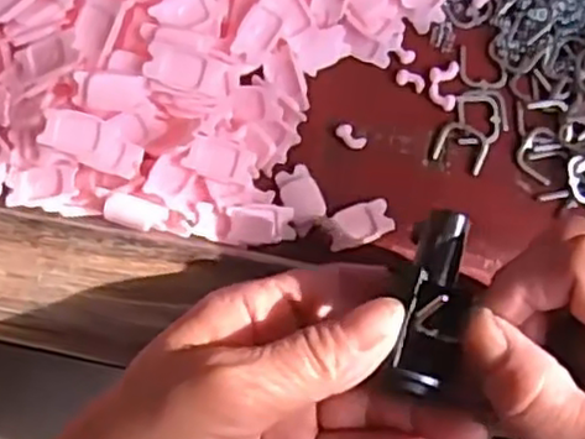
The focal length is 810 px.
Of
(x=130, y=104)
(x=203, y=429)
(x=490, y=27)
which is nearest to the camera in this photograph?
(x=203, y=429)

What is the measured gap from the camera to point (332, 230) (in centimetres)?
29.1

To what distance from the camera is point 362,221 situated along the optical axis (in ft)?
0.959

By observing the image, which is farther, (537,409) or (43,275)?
(43,275)

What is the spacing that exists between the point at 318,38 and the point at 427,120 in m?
0.051

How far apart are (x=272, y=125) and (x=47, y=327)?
10.3 centimetres

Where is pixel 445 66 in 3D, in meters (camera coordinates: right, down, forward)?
(0.058, -0.058, 0.302)

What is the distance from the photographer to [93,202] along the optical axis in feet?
0.909

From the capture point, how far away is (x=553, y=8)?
0.301m

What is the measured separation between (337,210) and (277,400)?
0.098 m

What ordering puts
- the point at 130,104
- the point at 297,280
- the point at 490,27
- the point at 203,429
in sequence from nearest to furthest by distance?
the point at 203,429 → the point at 297,280 → the point at 130,104 → the point at 490,27

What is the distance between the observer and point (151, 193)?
0.273 meters

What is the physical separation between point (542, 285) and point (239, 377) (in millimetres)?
84

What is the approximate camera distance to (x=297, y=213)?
0.957ft

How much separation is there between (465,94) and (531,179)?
0.133 feet

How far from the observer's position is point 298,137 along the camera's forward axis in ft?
0.966

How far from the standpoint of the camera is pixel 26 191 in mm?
282

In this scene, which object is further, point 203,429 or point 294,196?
point 294,196

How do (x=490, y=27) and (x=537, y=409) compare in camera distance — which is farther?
(x=490, y=27)

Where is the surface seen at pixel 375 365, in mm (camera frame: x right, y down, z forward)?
(23, 40, 220)

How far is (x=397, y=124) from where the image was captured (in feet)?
0.988

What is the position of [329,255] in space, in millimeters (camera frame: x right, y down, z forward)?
(13, 13, 290)
